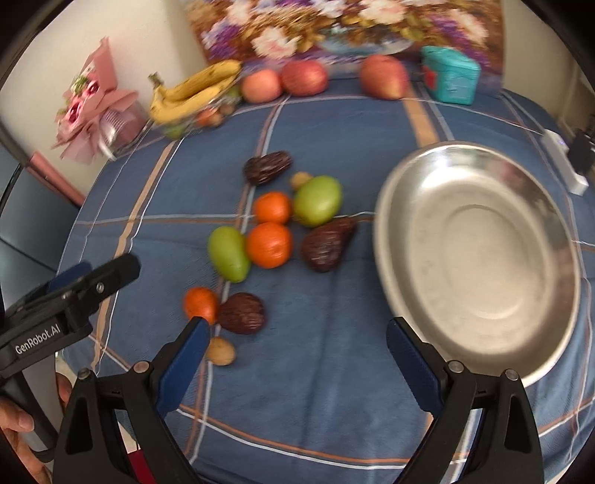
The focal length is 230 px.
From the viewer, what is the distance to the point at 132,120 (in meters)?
0.435

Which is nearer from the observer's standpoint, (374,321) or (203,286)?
(374,321)

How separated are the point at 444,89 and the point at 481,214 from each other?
0.218 m

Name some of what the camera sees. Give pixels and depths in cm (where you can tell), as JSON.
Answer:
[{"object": "power strip", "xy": [565, 163]}, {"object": "empty steel plate", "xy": [480, 257], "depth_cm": 16.4}]

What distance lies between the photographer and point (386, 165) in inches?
8.58

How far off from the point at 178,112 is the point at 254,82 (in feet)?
0.469

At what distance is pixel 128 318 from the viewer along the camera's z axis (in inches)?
9.10

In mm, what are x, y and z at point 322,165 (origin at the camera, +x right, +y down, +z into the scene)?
(29, -100, 239)

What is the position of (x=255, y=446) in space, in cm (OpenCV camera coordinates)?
(-3.6, 16.8, 14.6)

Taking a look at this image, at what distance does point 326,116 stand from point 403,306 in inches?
10.32

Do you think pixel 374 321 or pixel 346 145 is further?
pixel 346 145

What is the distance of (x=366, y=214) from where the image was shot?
0.205 m

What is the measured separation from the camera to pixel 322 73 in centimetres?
27.8

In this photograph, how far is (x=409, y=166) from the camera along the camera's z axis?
18.1 centimetres

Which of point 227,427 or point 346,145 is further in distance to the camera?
point 346,145

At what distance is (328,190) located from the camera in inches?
7.59

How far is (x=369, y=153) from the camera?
0.750 feet

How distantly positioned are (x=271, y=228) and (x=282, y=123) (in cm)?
19.0
